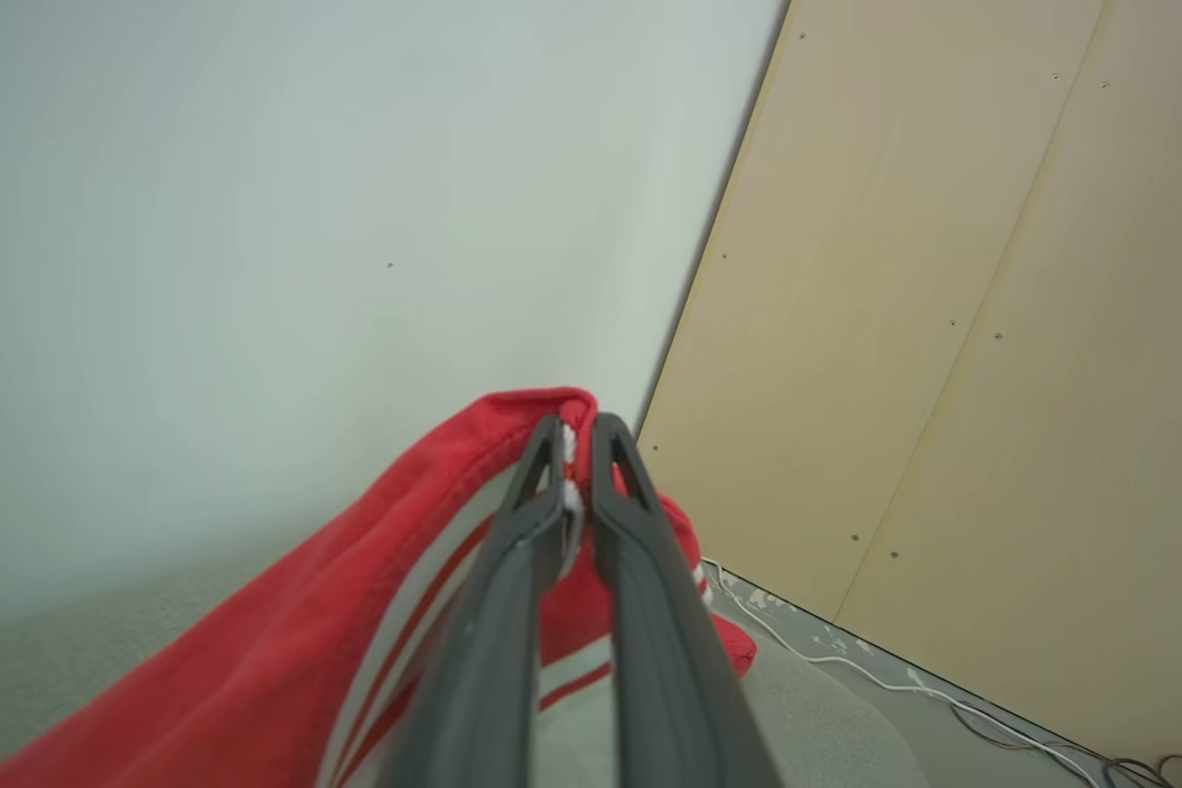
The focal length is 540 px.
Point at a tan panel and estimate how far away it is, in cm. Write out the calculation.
Pixel: (962, 275)
Opposite edges: (717, 216), (975, 314)
Apparent span = sqrt((975 - 717)^2 + (314 - 216)^2) = 276 px
True span: about 41.2 cm
Depth = focal length * true span / apparent span = 540 * 41.2 / 276 = 80.6 cm
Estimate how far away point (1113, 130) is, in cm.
68.5
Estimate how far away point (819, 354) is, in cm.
85.4
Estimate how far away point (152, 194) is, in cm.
36.3
